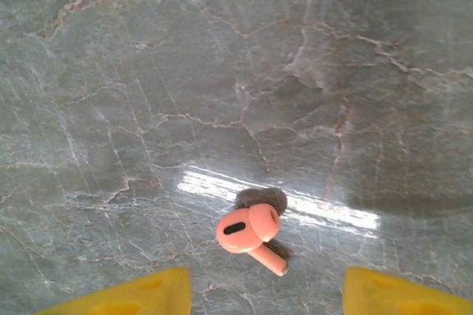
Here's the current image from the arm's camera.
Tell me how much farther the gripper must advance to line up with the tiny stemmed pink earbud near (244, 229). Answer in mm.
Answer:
21
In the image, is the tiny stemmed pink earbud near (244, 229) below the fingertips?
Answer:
no
